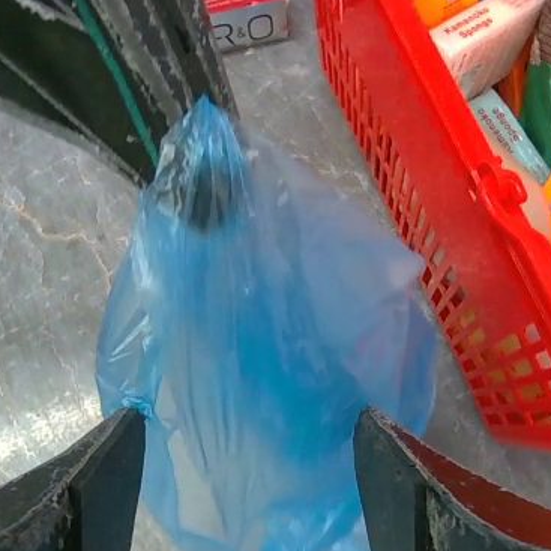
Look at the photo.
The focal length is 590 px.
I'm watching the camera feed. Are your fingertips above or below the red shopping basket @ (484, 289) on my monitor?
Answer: below
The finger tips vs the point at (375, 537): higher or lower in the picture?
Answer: higher
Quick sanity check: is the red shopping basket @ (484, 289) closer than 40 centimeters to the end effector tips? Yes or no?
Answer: yes
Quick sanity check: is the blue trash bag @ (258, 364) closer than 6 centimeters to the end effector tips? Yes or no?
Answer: yes
